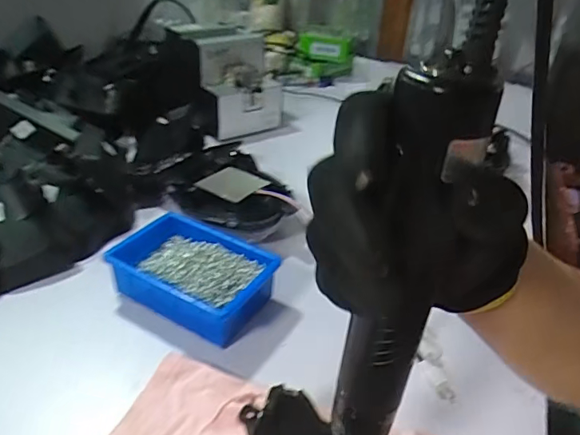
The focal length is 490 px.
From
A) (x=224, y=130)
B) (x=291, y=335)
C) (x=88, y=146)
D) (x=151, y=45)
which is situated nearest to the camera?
(x=291, y=335)

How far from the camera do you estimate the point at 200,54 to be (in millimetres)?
765

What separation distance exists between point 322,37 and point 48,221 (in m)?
0.747

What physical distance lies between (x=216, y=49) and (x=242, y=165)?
0.266 meters

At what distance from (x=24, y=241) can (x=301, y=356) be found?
11.82 inches

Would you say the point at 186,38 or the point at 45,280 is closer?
the point at 45,280

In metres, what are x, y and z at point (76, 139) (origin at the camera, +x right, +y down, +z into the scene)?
(-0.281, -0.103, 0.642)

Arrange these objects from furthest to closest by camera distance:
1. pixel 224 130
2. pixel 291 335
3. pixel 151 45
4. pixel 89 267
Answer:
1. pixel 151 45
2. pixel 224 130
3. pixel 89 267
4. pixel 291 335

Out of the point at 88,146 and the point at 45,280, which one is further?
the point at 88,146

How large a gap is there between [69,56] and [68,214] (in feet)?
1.499

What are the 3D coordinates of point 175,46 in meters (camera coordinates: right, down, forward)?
(-0.188, -0.280, 0.800)

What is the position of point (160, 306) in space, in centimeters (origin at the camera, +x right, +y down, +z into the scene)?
(-12.3, 8.4, 46.2)

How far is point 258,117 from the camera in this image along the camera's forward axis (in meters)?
0.809

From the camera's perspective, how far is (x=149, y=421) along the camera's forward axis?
37.0 centimetres

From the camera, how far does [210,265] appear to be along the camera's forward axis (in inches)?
18.12

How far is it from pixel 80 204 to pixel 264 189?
0.685 feet

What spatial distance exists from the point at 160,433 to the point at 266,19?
0.969 m

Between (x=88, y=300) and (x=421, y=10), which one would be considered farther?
(x=421, y=10)

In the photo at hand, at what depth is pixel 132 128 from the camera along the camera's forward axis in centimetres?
80.6

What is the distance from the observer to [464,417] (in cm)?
39.5

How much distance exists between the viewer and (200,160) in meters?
0.749

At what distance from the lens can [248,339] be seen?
45.0cm

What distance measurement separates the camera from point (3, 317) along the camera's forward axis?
1.484ft
